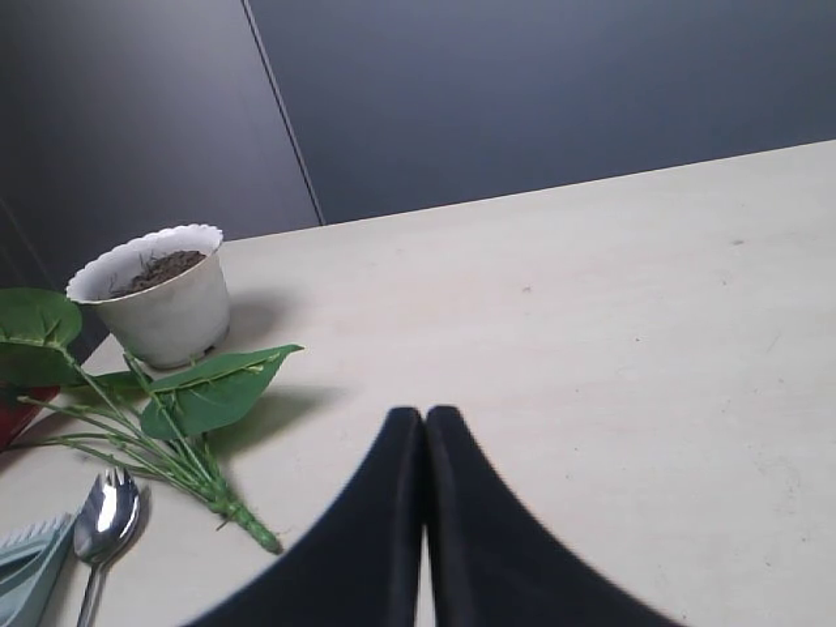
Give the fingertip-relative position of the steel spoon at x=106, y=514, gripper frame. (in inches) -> left 7.6 inches / down 8.0 inches / forward 9.0 inches
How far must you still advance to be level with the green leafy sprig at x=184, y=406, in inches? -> about 11.4 inches
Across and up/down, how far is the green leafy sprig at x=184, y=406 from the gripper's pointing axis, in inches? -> left 6.4 inches / down 6.5 inches
